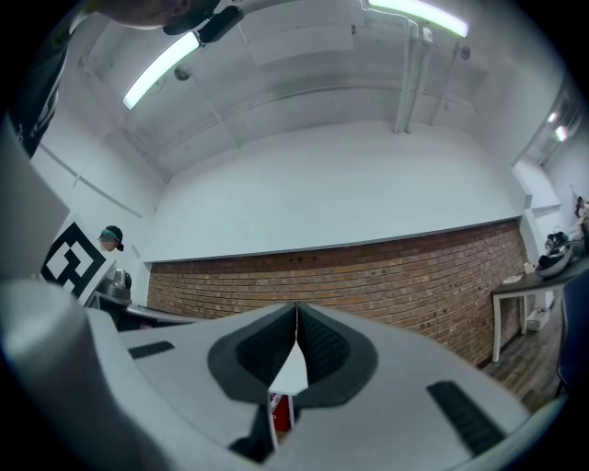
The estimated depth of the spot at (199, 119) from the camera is 1.41 m.
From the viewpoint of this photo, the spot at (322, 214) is 1.11 m away.
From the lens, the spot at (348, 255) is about 1.08 m away.
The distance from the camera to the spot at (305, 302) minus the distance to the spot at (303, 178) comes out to -0.30 m.
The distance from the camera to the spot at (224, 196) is 1.48 m.
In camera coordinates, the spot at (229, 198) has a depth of 1.44 m.
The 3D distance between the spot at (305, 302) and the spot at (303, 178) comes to 1.12 m.
